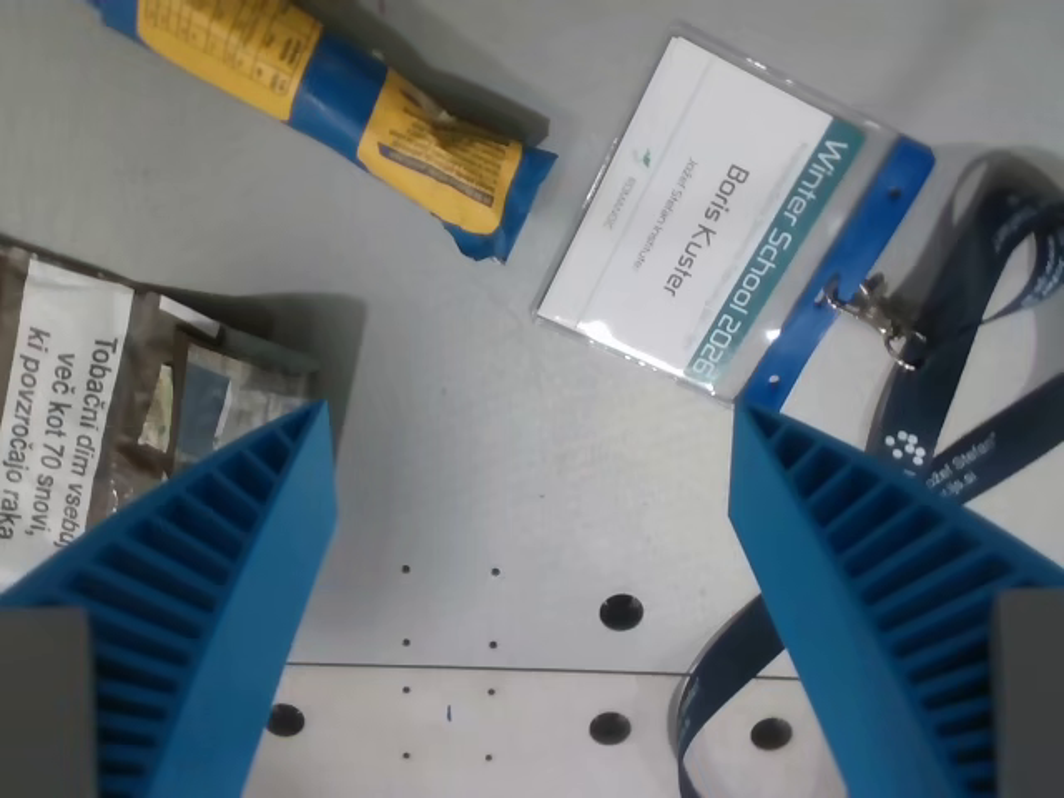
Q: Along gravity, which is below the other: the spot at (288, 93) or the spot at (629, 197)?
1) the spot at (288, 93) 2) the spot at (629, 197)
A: 2
